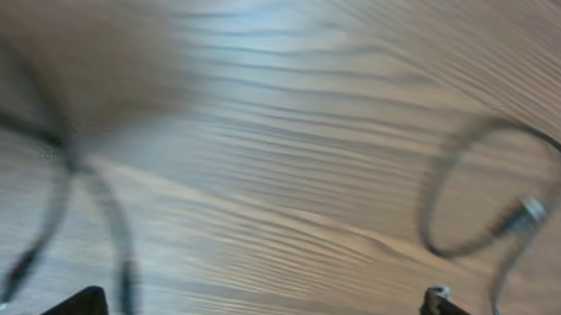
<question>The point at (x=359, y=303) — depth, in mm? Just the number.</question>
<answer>338</answer>
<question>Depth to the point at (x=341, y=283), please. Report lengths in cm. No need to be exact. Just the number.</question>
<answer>32</answer>
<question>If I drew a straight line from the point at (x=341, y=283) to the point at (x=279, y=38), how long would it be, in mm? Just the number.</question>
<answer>199</answer>
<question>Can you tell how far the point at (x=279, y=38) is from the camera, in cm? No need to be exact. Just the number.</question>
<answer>23</answer>
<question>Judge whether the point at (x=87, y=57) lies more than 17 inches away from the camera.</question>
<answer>no</answer>
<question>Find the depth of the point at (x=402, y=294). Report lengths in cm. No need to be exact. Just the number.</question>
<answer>35</answer>
